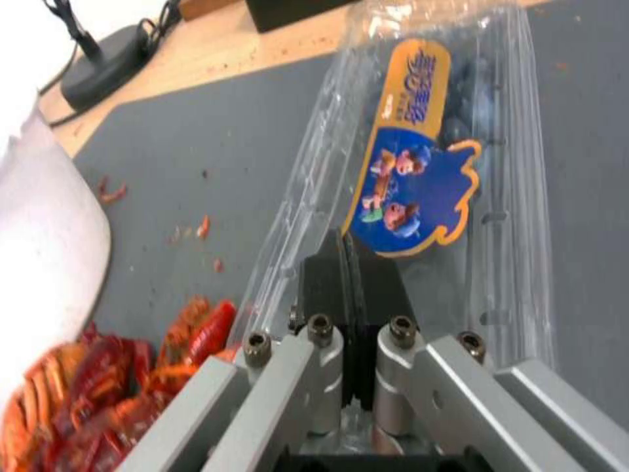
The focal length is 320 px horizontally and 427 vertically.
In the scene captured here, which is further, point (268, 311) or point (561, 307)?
point (268, 311)

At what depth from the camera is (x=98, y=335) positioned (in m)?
0.180

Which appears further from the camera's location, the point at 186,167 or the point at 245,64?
the point at 245,64

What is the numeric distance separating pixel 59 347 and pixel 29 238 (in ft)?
0.158

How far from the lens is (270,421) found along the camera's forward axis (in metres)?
0.061

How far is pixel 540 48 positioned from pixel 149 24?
55.2 cm

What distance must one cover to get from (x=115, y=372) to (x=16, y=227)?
82 millimetres

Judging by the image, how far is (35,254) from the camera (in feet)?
0.582

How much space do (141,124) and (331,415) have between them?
35.8cm

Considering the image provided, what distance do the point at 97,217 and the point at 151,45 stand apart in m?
0.332

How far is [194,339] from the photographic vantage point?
0.493ft

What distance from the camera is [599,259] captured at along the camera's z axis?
12.9 cm

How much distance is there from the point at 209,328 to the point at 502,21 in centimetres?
25.1

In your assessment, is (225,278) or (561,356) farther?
(225,278)

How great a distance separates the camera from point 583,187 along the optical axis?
0.480 ft

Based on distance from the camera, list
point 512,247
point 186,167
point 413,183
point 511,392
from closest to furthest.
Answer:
1. point 511,392
2. point 512,247
3. point 413,183
4. point 186,167

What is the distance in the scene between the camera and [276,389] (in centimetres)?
6.8

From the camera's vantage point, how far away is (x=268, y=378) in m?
0.071

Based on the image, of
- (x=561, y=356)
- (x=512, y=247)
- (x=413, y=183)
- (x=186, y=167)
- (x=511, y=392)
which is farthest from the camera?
(x=186, y=167)

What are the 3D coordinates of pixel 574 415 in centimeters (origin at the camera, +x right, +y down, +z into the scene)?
(5.2, 2.6, 6.4)

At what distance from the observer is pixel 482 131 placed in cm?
18.4

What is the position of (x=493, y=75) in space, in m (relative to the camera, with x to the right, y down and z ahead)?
(0.114, -0.079, 0.203)

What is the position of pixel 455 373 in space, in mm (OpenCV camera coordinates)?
(30, 22, 68)
